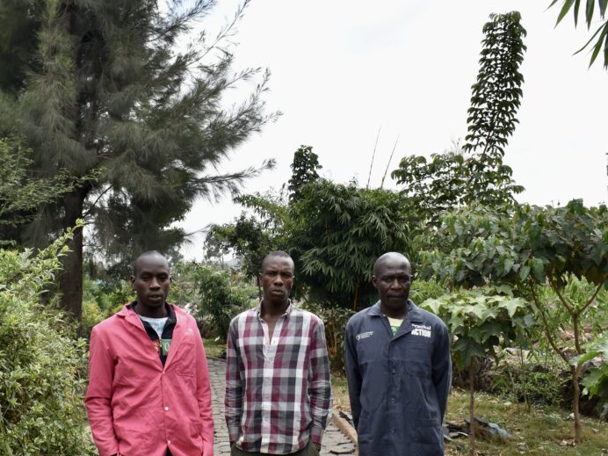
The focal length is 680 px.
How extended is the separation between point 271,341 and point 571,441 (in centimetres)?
492

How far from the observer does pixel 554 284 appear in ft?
22.4

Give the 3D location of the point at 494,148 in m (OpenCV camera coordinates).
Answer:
(4.44, -1.84, 16.15)

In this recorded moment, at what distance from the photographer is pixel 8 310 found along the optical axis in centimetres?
433

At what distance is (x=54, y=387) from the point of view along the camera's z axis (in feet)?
15.5

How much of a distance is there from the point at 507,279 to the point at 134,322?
4.45m

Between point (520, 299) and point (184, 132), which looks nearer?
point (520, 299)

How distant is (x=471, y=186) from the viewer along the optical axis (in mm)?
14591

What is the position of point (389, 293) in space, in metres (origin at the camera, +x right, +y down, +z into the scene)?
(0.40, 0.30, 3.17)

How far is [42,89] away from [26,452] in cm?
833

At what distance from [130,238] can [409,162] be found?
19.3 ft

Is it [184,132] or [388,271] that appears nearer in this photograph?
[388,271]

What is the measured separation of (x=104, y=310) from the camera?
1823cm

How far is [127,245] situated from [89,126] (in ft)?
7.93

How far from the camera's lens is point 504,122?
16312 mm

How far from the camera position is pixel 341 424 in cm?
726

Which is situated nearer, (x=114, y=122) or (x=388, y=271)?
(x=388, y=271)

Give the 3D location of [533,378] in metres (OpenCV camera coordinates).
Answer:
(2.86, 1.88, 8.52)

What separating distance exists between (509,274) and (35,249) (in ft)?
28.7

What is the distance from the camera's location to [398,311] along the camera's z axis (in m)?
3.22

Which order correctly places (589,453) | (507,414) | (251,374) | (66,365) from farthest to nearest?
1. (507,414)
2. (589,453)
3. (66,365)
4. (251,374)

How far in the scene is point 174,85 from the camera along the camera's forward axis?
13247mm

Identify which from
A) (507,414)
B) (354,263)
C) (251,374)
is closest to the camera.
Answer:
(251,374)
